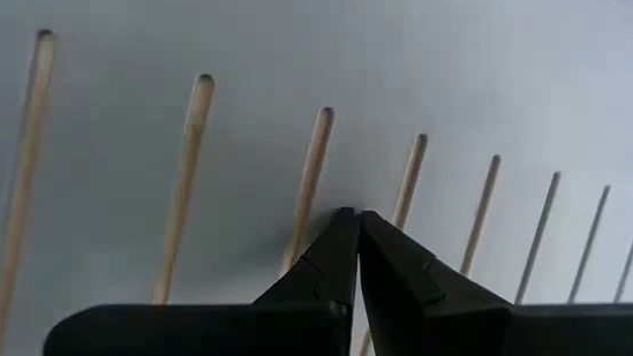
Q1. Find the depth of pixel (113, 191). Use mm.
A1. Approximately 91 millimetres

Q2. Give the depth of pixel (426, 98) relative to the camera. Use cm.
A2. Approximately 12 centimetres

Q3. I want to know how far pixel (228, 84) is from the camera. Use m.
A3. Approximately 0.10 metres

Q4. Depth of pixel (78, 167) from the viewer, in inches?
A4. Approximately 4 inches

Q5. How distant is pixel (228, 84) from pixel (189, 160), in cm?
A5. Approximately 2 centimetres

